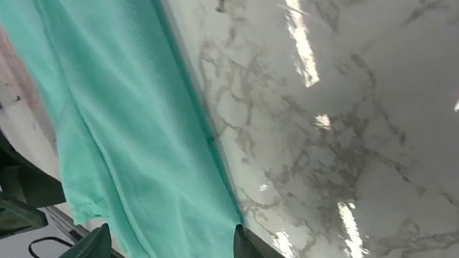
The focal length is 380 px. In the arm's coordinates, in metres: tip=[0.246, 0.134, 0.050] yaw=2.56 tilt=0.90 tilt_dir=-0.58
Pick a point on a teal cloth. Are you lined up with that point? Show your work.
Teal cloth: pixel (79, 15)
Where the gripper would land, going straight down: (245, 184)
Gap right in the image ≈ -0.101 m
Gap up in the image ≈ 0.044 m
Image right, in the arm's axes = (cos(yaw), sin(yaw)) = (cos(2.56), sin(2.56)) = (-0.836, 0.549)
Image up, in the arm's axes = (-sin(yaw), cos(yaw)) = (-0.549, -0.836)
Move = gap right × image right + gap up × image up = -0.101 × (-0.836, 0.549) + 0.044 × (-0.549, -0.836) = (0.060, -0.092) m
Target = tip + move = (0.246, 0.134) + (0.060, -0.092) = (0.306, 0.042) m
Length of the move = √(0.060² + (-0.092)²) = 0.110 m
Lined up (within 0.02 m)? 0.110 ≥ 0.02, so no
